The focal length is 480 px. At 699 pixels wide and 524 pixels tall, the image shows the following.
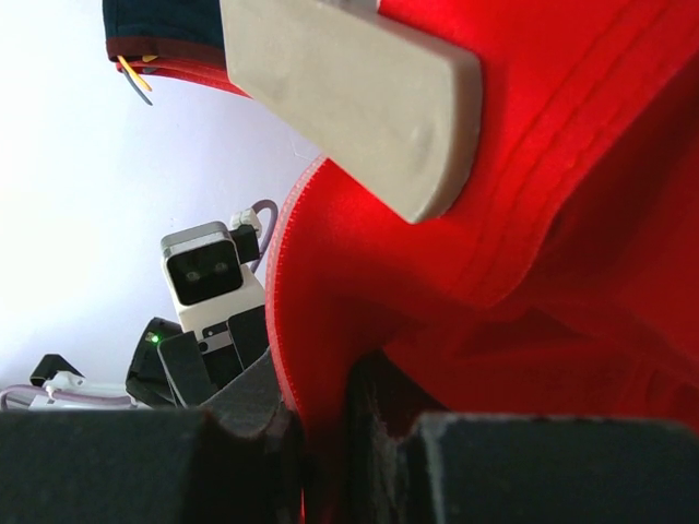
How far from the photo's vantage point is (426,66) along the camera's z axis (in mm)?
65

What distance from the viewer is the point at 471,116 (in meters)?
0.066

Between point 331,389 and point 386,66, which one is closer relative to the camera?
point 386,66

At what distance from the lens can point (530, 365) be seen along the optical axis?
0.139m

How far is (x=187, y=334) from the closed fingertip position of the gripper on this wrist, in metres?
0.162

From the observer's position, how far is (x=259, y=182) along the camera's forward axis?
767 mm

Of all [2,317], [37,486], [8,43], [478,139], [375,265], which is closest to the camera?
[37,486]

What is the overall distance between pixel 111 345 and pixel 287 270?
871 millimetres

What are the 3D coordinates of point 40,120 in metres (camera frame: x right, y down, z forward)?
(-0.483, -0.222, 0.719)

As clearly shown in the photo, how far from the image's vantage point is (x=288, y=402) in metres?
0.083

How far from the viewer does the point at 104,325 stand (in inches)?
32.45

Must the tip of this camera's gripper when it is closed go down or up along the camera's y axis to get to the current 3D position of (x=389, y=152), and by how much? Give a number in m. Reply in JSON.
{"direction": "up", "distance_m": 0.036}

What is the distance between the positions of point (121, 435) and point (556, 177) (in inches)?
2.40

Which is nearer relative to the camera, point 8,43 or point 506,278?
point 506,278

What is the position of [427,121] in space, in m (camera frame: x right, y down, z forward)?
(0.011, -0.020, 0.068)

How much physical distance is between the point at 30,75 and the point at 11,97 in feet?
0.153

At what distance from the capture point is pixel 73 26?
2.243 feet

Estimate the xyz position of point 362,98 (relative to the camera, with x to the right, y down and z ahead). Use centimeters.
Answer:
(0.2, -2.6, 7.5)

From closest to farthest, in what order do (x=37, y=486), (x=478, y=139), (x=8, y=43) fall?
1. (x=37, y=486)
2. (x=478, y=139)
3. (x=8, y=43)

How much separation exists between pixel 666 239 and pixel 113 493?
0.101 m

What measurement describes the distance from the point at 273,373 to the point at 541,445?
2.69 inches

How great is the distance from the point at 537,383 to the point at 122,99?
0.762 metres

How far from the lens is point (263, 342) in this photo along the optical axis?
29.1 centimetres

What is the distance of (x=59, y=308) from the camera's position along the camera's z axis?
2.659ft

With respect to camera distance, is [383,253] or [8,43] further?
[8,43]

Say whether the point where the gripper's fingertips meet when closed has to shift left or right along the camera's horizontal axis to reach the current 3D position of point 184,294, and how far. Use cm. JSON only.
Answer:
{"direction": "left", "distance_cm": 9.8}

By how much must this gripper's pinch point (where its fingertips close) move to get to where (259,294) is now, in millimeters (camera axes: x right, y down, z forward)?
(-53, 2, 164)
